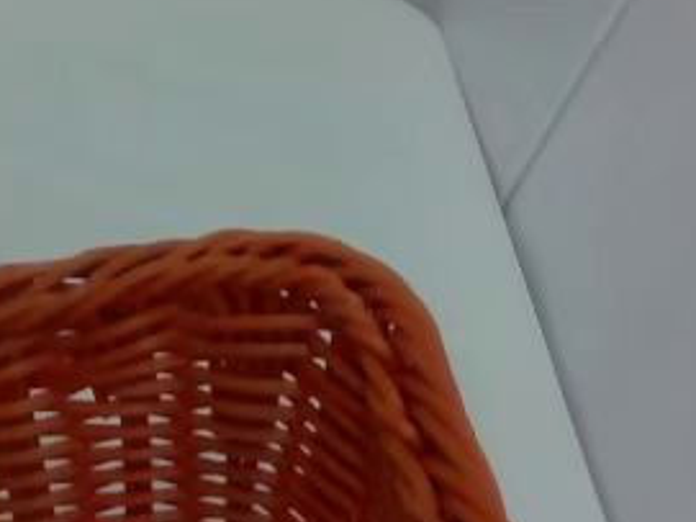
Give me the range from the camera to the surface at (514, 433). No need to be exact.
The surface at (514, 433) sits about 54 centimeters away.
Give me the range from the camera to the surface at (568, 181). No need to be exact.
The surface at (568, 181) sits about 61 centimeters away.
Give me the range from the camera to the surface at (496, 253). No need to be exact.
The surface at (496, 253) sits about 63 centimeters away.
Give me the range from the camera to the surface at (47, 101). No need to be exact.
The surface at (47, 101) sits about 58 centimeters away.
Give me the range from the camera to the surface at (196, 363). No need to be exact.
The surface at (196, 363) sits about 30 centimeters away.
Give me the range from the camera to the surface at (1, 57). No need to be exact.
The surface at (1, 57) sits about 59 centimeters away.
